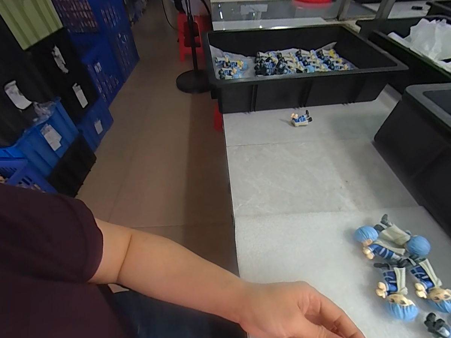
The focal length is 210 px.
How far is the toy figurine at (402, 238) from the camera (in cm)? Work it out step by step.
Endpoints: (377, 224), (427, 255)
True size ~ 8.4 cm
Size in pixels = sqrt((427 - 377)**2 + (255 - 224)**2) = 59 px
Depth = focal length * true size / size in pixels = 210 * 8.4 / 59 = 29.9 cm
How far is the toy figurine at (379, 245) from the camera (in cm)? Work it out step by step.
Endpoints: (356, 229), (402, 259)
True size ~ 7.5 cm
Size in pixels = sqrt((402 - 356)**2 + (259 - 229)**2) = 55 px
Depth = focal length * true size / size in pixels = 210 * 7.5 / 55 = 28.6 cm
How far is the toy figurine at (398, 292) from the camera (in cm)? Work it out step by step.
Endpoints: (386, 263), (404, 321)
True size ~ 7.5 cm
Size in pixels = sqrt((404 - 386)**2 + (321 - 263)**2) = 61 px
Depth = focal length * true size / size in pixels = 210 * 7.5 / 61 = 25.8 cm
